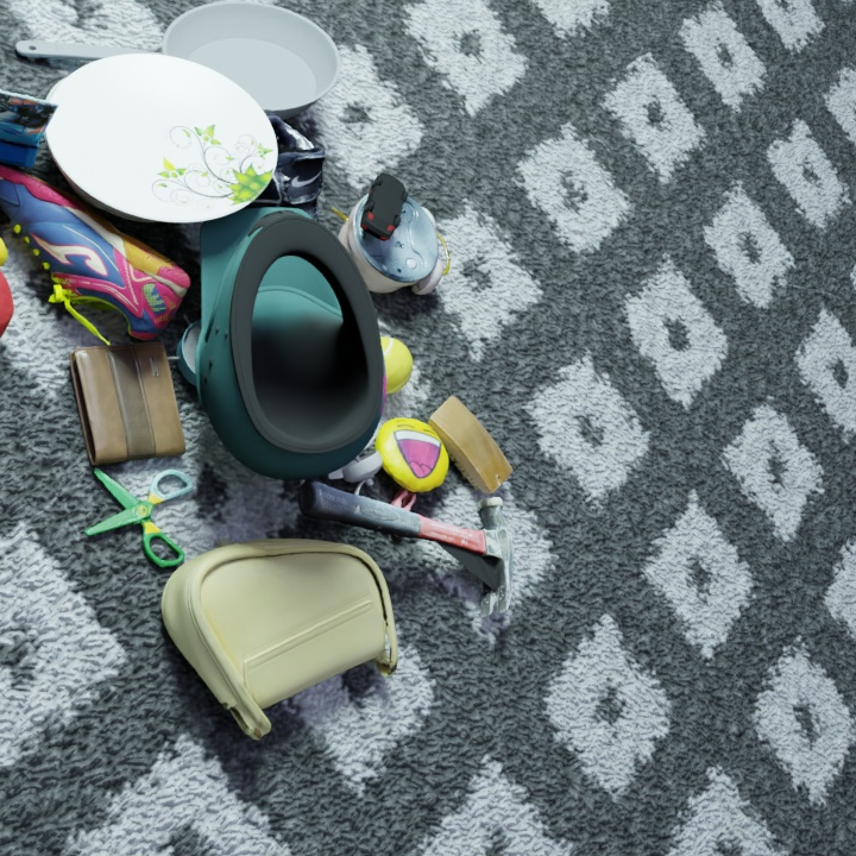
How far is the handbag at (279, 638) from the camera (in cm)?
108.5
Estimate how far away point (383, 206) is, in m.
1.226
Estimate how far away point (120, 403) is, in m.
1.075
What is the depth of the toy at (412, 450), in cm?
123.3
